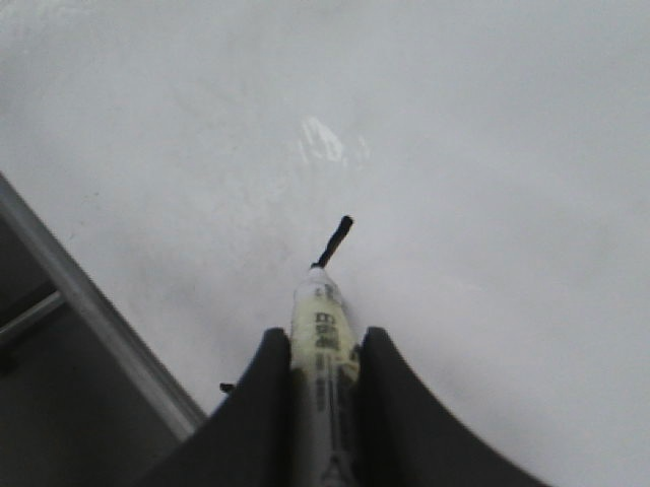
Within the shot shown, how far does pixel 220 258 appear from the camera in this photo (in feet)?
0.78

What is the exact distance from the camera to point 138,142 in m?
0.27

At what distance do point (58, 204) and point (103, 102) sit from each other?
69 millimetres

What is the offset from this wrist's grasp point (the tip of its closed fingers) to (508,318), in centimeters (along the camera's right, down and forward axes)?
(6.1, -0.2, 5.6)

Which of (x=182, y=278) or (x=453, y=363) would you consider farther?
(x=182, y=278)

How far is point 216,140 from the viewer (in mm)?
241

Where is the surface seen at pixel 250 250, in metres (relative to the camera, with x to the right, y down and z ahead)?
(-0.036, 0.008, 0.230)

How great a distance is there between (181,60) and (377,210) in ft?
0.44

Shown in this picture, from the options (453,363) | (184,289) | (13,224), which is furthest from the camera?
(13,224)

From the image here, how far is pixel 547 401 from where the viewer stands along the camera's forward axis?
16.7 cm

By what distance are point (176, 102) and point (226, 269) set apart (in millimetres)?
90

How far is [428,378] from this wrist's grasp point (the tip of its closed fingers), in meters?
0.08

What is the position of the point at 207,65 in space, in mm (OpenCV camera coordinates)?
(-59, -82, 244)

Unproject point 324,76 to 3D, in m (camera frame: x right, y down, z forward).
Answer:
(-0.002, -0.066, 0.211)

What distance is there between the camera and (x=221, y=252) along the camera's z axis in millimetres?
239

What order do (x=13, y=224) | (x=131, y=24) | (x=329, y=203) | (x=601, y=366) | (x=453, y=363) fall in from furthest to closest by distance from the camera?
(x=13, y=224) → (x=131, y=24) → (x=329, y=203) → (x=453, y=363) → (x=601, y=366)

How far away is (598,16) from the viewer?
16.0cm

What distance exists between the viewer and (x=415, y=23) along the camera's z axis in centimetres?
19.1

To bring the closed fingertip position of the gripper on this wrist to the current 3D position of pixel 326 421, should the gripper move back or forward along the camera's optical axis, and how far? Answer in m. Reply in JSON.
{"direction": "back", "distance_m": 0.032}

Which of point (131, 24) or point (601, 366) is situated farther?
point (131, 24)

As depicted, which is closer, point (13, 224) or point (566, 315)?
point (566, 315)

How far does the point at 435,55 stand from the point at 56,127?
237mm

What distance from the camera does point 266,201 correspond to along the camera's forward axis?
8.88 inches

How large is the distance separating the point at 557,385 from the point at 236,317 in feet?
0.45

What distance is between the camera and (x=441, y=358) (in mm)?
185

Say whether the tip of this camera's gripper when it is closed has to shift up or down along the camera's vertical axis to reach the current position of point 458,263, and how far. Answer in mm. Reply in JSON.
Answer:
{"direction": "up", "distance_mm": 21}

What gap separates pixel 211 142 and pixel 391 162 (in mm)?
95
